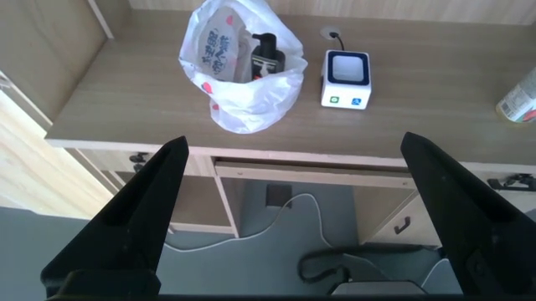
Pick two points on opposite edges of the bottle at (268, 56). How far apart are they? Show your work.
Physical span ~ 6.5 cm
Edge pixels: (251, 56), (285, 56)
Apparent span = 285 - 251 = 34 px
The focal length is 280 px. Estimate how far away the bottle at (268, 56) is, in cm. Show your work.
Depth = focal length * physical span / apparent span = 280 * 6.5 / 34 = 53.5 cm
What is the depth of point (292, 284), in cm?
105.9
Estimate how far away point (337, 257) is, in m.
1.112
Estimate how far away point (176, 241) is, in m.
1.143
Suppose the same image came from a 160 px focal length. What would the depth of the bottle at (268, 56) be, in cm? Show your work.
Depth = focal length * physical span / apparent span = 160 * 6.5 / 34 = 30.6 cm
